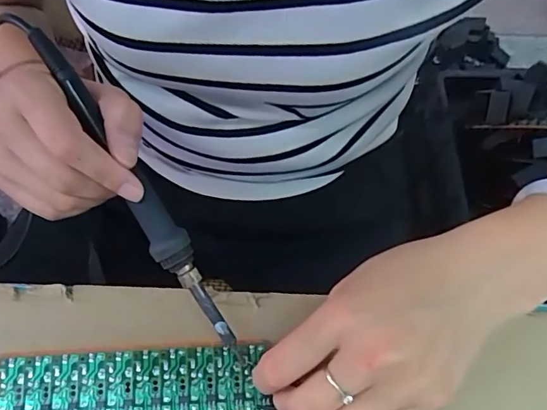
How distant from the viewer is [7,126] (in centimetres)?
23.9

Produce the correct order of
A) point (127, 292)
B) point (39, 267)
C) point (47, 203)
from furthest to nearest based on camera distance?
1. point (39, 267)
2. point (127, 292)
3. point (47, 203)

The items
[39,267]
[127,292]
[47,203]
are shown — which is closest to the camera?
[47,203]

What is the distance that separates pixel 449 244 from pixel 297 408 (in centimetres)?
11.1

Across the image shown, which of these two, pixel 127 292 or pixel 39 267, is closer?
pixel 127 292

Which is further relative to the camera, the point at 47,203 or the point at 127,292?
the point at 127,292

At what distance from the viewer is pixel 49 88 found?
9.56 inches

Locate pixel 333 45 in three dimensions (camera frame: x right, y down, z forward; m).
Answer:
(0.029, -0.083, 0.277)

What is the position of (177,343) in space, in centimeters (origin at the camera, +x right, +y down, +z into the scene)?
(-5.9, 8.4, 28.0)

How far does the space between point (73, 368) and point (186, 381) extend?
0.07 m

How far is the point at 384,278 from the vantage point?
0.24 m

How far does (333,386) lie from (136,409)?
0.377ft

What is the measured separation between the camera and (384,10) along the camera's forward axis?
0.27 meters

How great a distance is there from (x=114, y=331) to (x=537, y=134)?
2.495 ft

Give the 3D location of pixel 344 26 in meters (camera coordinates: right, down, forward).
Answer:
(0.034, -0.090, 0.269)

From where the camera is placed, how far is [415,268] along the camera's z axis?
24.3 cm

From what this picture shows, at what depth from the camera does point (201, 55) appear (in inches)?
11.33

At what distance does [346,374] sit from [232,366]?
0.08 m

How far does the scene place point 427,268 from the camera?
0.801 feet

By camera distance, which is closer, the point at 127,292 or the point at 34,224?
the point at 127,292

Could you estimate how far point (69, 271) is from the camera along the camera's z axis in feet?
1.44

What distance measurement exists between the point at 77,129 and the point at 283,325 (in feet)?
0.56

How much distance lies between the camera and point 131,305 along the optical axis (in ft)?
0.96
